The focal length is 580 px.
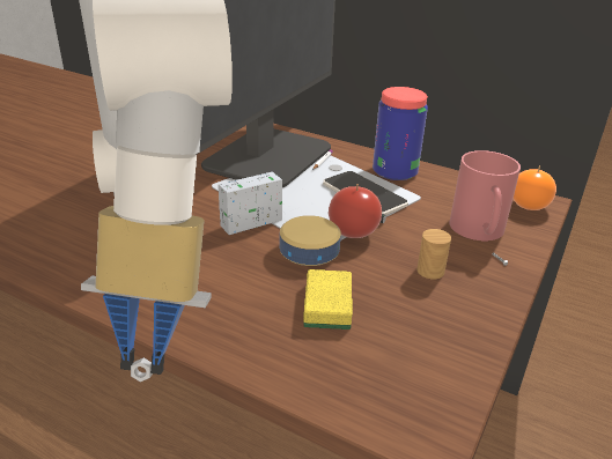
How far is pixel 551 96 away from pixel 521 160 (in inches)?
6.31

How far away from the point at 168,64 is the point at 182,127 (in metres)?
0.05

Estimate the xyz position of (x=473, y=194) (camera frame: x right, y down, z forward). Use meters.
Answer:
(0.243, -0.050, 0.825)

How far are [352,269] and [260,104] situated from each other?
0.37 m

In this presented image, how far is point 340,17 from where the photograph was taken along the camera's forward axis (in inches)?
55.26

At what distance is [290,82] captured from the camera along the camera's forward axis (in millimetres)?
1070

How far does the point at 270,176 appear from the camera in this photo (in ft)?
2.81

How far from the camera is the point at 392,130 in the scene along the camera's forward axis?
964 mm

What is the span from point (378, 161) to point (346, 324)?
1.368 feet

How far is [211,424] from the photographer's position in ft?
5.01

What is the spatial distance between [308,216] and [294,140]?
338mm

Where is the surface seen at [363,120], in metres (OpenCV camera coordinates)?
(0.150, -0.282, 1.495)

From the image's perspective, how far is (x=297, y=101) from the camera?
157.2cm

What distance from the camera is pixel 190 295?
1.504 ft

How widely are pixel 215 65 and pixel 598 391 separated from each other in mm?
1666

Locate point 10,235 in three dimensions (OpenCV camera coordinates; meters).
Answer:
(-0.417, 0.008, 0.832)

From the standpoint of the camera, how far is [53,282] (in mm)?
741

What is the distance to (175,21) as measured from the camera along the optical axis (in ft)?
1.29
